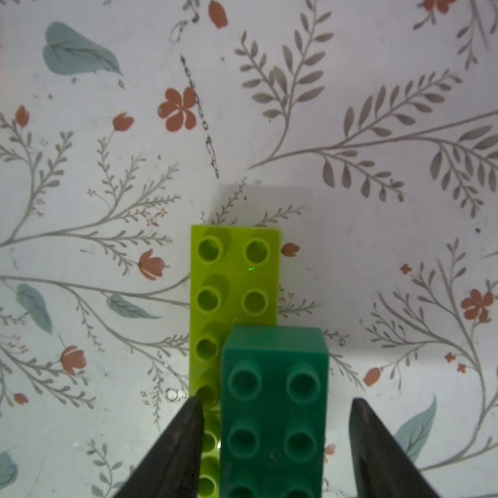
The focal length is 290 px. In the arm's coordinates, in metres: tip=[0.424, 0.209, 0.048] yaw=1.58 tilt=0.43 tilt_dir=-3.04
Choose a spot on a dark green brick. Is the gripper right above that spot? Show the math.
Dark green brick: at (274, 370)
Going straight down, the gripper lands at: (278, 416)
Error right in the picture ≈ -0.001 m
Error up in the picture ≈ 0.019 m
Picture right, in the arm's axes = (cos(yaw), sin(yaw)) = (cos(1.58), sin(1.58)) = (-0.009, 1.000)
Picture up, in the arm's axes = (-sin(yaw), cos(yaw)) = (-1.000, -0.009)
Move = error right × picture right + error up × picture up = -0.001 × (-0.009, 1.000) + 0.019 × (-1.000, -0.009) = (-0.019, -0.001) m
Target = tip + move = (0.424, 0.209) + (-0.019, -0.001) = (0.405, 0.208) m
Length of the move = √((-0.019)² + (-0.001)²) = 0.019 m
Lined up (within 0.02 m)? 0.019 < 0.02, so yes
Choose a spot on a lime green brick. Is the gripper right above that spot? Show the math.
Lime green brick: at (234, 273)
Going straight down, the gripper lands at: (278, 416)
Error right in the picture ≈ -0.016 m
Error up in the picture ≈ 0.043 m
Picture right, in the arm's axes = (cos(yaw), sin(yaw)) = (cos(1.58), sin(1.58)) = (-0.009, 1.000)
Picture up, in the arm's axes = (-sin(yaw), cos(yaw)) = (-1.000, -0.009)
Move = error right × picture right + error up × picture up = -0.016 × (-0.009, 1.000) + 0.043 × (-1.000, -0.009) = (-0.043, -0.016) m
Target = tip + move = (0.424, 0.209) + (-0.043, -0.016) = (0.381, 0.193) m
Length of the move = √((-0.043)² + (-0.016)²) = 0.046 m
Lined up (within 0.02 m)? 0.046 ≥ 0.02, so no
